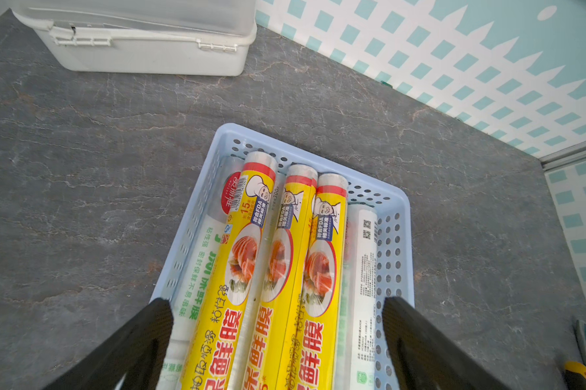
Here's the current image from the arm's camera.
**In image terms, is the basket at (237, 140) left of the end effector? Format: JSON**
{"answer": true}

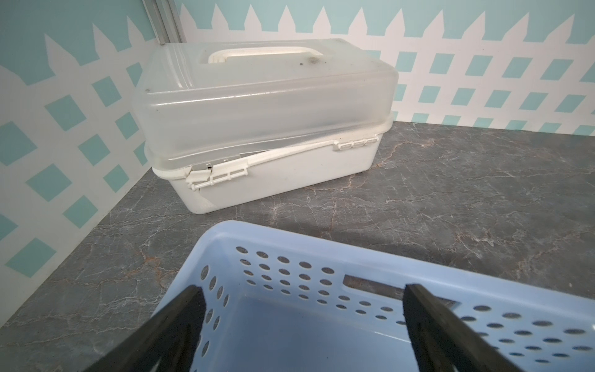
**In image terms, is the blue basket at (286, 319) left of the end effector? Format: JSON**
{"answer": true}

